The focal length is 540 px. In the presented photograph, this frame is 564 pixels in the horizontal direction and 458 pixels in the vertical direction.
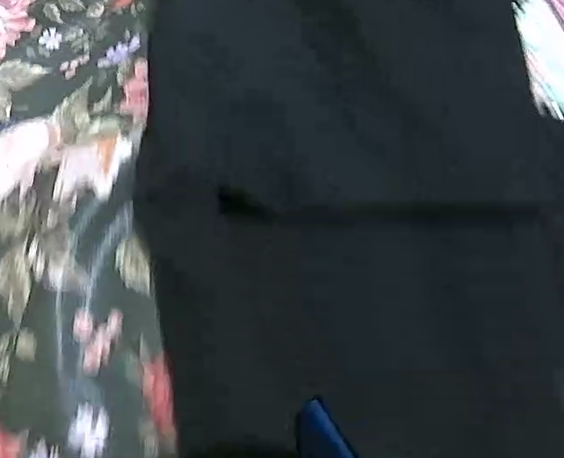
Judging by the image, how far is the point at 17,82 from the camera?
10.57 inches

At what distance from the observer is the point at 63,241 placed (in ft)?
0.489

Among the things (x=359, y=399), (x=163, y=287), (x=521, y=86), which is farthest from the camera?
(x=521, y=86)

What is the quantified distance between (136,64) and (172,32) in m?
0.079

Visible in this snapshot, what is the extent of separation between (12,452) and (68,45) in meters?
0.243

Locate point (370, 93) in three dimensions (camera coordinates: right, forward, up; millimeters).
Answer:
(27, 154, 39)

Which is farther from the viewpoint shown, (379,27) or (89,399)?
(379,27)

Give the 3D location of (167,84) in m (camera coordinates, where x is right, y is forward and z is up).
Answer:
(-0.033, 0.157, 0.044)

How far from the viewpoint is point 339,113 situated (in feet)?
0.500

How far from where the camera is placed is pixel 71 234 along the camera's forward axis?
0.489 feet

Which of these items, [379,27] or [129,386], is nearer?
[129,386]

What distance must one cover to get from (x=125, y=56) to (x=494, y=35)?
17.6cm

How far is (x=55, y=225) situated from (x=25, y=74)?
167mm

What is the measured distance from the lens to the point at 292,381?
0.396 feet

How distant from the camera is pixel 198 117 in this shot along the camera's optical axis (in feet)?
0.496

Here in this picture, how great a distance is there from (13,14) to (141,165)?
8.05 inches

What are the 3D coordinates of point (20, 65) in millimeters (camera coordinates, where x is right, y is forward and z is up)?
(-145, 274, 98)

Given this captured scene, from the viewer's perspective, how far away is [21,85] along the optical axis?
0.268 m

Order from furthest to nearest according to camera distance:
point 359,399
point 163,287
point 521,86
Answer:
point 521,86 → point 163,287 → point 359,399

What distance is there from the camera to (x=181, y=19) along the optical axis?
0.578 feet

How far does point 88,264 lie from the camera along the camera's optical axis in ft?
0.479

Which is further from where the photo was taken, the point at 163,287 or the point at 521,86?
the point at 521,86
